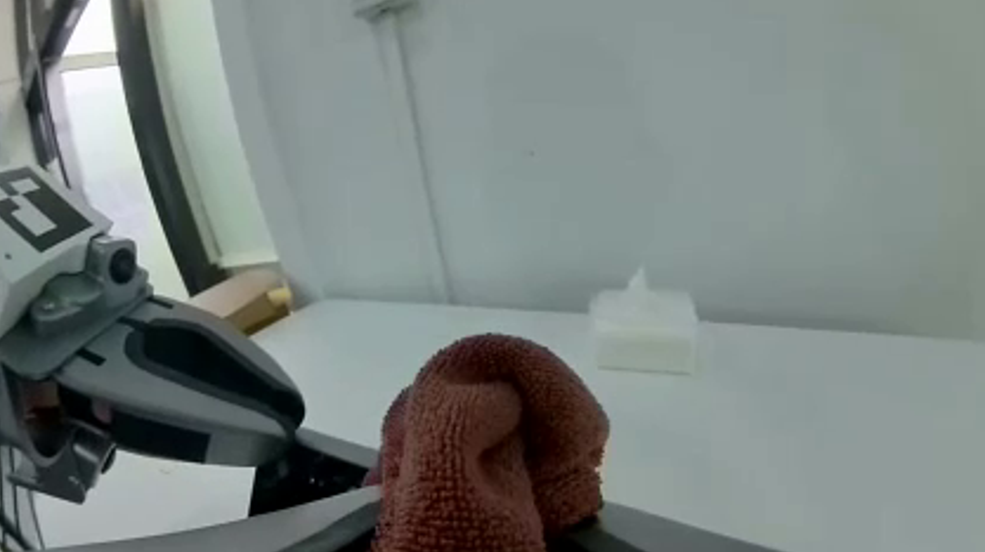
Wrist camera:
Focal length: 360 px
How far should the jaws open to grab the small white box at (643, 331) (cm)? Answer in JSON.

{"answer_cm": 9.8}

